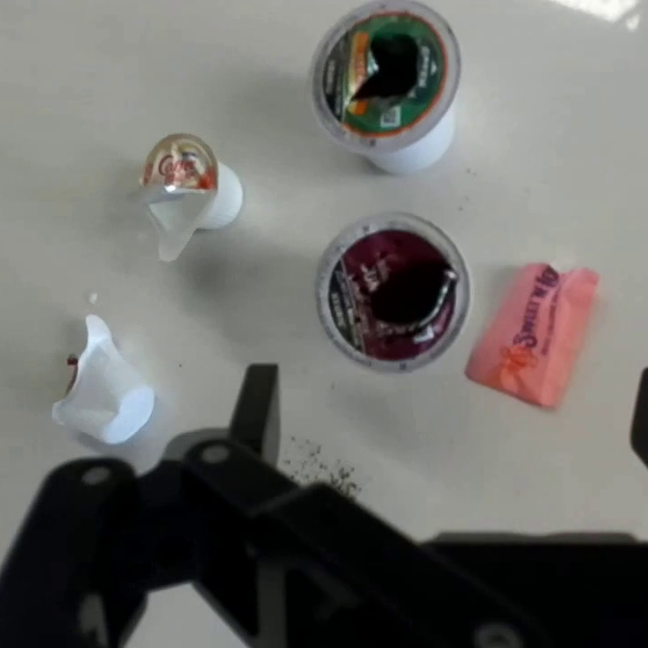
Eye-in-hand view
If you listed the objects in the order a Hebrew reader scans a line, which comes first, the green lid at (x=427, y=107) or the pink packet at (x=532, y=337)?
the pink packet
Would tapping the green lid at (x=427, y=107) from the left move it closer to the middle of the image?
no
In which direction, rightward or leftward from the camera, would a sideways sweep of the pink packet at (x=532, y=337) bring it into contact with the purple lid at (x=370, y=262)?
leftward
